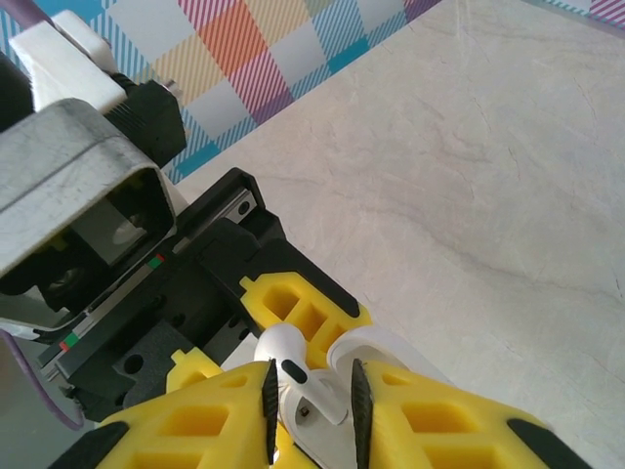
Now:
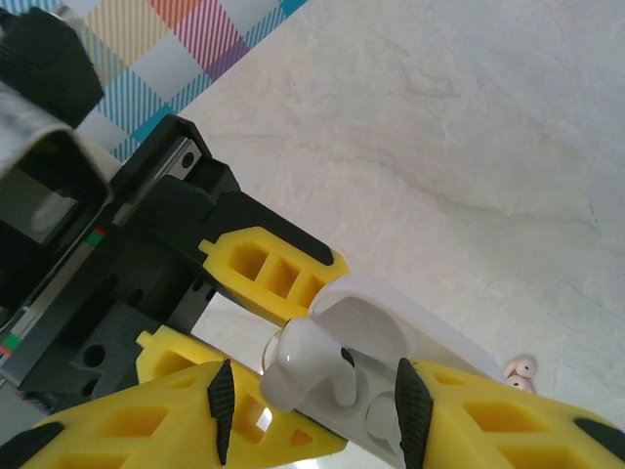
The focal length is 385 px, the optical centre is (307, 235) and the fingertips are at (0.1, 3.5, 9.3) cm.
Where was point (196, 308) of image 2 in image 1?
[229, 344]
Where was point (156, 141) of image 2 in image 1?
[220, 188]
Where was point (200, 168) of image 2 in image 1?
[253, 216]
